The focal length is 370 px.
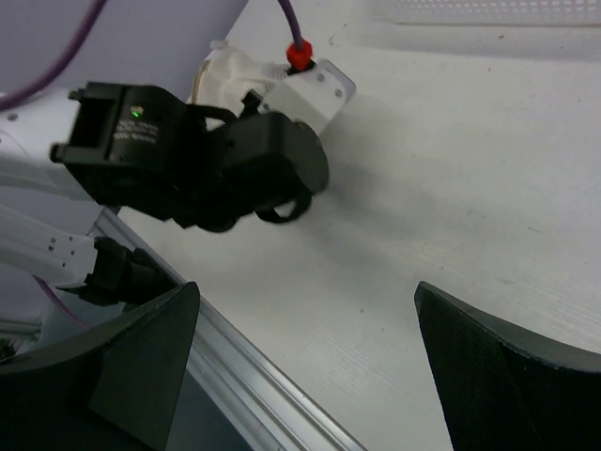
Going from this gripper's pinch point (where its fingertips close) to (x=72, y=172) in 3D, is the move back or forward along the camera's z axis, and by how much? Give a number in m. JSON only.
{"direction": "forward", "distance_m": 0.086}

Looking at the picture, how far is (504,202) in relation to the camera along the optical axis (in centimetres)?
38.1

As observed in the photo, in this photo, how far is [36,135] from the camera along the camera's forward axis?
23.4 cm

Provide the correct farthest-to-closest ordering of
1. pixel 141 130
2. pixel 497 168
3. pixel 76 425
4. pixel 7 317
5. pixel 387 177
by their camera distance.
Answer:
pixel 7 317 > pixel 387 177 > pixel 497 168 > pixel 141 130 > pixel 76 425

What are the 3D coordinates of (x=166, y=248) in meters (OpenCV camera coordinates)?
(-0.249, 0.030, 0.650)

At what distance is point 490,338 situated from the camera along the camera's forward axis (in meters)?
0.09

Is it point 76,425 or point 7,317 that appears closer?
point 76,425

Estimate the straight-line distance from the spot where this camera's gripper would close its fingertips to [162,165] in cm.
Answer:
14.2

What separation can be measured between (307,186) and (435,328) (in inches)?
6.14

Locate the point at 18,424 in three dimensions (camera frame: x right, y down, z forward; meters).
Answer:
(-0.046, 0.031, 0.058)

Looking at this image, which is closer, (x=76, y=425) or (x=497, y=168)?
(x=76, y=425)

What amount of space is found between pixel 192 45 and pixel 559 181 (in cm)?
74.5

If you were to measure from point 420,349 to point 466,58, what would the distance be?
36.0 centimetres

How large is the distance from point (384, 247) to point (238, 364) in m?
0.24

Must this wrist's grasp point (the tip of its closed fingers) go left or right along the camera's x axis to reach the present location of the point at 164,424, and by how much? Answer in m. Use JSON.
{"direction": "left", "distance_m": 0.042}

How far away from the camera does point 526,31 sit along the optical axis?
1.416 ft

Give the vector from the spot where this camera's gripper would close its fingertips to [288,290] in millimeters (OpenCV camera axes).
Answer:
(-24, 60, 334)

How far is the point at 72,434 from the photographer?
69 mm

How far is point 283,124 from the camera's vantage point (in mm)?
246

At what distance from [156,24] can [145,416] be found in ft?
2.69

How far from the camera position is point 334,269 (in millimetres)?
459

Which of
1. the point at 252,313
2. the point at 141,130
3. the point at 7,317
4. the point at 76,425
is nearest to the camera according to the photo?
the point at 76,425

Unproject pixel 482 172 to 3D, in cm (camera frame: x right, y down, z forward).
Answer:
(19.1, -6.5, 40.4)

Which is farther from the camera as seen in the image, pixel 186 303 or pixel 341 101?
pixel 341 101

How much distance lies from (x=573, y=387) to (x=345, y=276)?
39.0cm

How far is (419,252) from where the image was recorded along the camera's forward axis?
1.347 feet

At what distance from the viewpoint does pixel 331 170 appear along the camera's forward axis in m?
0.51
